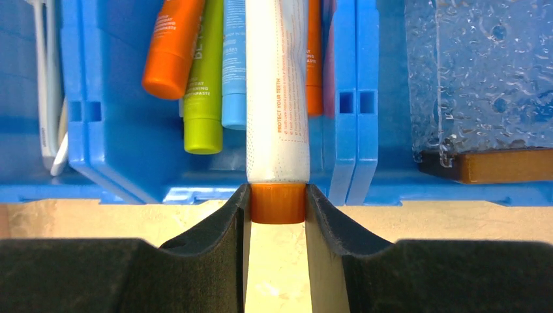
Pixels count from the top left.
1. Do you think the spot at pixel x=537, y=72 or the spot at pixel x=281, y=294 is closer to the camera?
Closer: the spot at pixel x=537, y=72
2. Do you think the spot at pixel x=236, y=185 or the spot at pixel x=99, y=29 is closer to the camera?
Closer: the spot at pixel x=99, y=29
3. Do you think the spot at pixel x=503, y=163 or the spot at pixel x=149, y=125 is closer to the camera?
Closer: the spot at pixel x=503, y=163
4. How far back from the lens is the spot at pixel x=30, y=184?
Somewhere near 233 mm.
